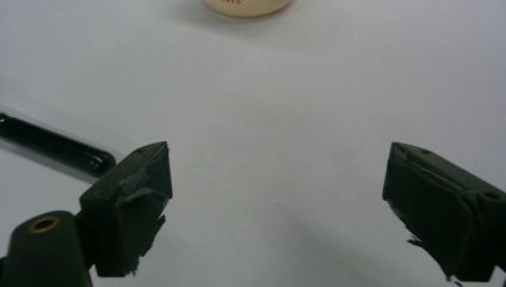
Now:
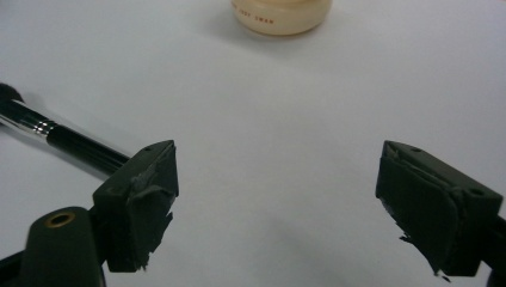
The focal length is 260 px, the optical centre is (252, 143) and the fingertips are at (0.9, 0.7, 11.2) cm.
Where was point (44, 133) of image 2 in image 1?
out of view
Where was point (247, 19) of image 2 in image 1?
[214, 1]
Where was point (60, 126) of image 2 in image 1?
[13, 118]
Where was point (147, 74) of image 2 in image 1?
[112, 63]
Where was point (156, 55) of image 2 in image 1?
[122, 43]
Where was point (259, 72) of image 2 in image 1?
[229, 54]
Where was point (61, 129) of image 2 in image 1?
[14, 121]
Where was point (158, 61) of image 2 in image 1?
[123, 49]
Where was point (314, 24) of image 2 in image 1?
[283, 4]
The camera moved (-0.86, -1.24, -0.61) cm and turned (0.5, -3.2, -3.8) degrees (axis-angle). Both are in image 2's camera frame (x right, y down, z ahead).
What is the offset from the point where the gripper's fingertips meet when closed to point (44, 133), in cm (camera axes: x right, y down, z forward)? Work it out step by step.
Same point in image 1: out of view, so can't triangulate
Estimated depth ~ 17.5 cm
Right of the camera = (x - centre x) * depth / focal length = (44 - 252) * 17.5 / 260 = -14.0 cm
Down from the camera = (y - centre y) * depth / focal length = (133 - 143) * 17.5 / 260 = -0.7 cm
Offset = (right, down, depth) - fingertips = (-14.0, -0.7, 17.5) - (0.9, 0.7, 11.2) = (-14.9, -1.4, 6.3) cm
Is that point where the fingertips would close? no
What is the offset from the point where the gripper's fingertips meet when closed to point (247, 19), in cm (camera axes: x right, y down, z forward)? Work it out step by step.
Same point in image 1: (214, 1)
Lens distortion: small
Without the rotation = (214, 1) rotated by (-0.5, 3.2, 3.8) degrees = (238, 3)
Shift in y = 3 - 19 = -16 px
Pixels from centre = 3 - 143 = -140 px
Depth = (focal length * move down - pixels from centre * move ahead) / shift = (260 * (-1.24) - (-140) * (-0.61)) / (-16) = (-322.4 - 85.4) / (-16) = -407.8 / (-16) = 25.5 cm
Right of the camera = (x - centre x) * depth / focal length = (247 - 252) * 25.5 / 260 = -0.5 cm
Down from the camera = (y - centre y) * depth / focal length = (19 - 143) * 25.5 / 260 = -12.2 cm
Offset = (right, down, depth) - fingertips = (-0.5, -12.2, 25.5) - (0.9, 0.7, 11.2) = (-1.4, -12.9, 14.3) cm
Is that point where the fingertips would close? no
